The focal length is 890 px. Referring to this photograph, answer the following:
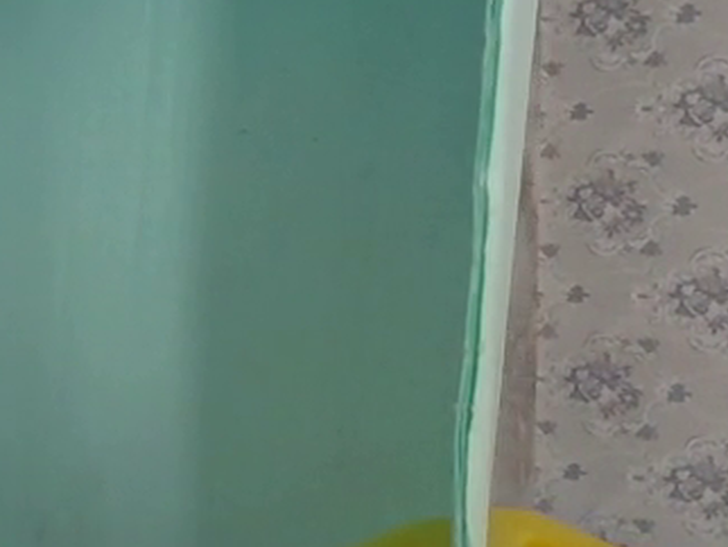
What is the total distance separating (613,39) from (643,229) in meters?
0.119

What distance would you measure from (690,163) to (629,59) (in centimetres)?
7.4

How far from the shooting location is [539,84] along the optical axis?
0.548 m

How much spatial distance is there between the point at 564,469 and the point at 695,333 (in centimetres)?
12.4

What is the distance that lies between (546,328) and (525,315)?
5.4cm

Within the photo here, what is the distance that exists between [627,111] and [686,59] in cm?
4.7

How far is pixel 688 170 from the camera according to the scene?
51.6 cm

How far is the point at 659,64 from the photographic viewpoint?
51.7 centimetres

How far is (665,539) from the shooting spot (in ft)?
1.795

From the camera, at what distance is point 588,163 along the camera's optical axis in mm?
542

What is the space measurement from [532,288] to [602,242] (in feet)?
0.178

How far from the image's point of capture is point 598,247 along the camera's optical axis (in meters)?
0.545

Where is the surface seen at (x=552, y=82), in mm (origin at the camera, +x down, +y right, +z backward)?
(-121, 120, -546)

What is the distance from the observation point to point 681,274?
1.722 feet

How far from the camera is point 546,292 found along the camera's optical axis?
0.562m

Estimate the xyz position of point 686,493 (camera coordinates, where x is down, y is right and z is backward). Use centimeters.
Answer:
(13.7, 20.0, -53.8)

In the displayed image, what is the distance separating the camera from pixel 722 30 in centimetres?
49.8

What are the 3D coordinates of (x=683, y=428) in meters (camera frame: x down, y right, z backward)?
(0.096, 0.198, -0.534)
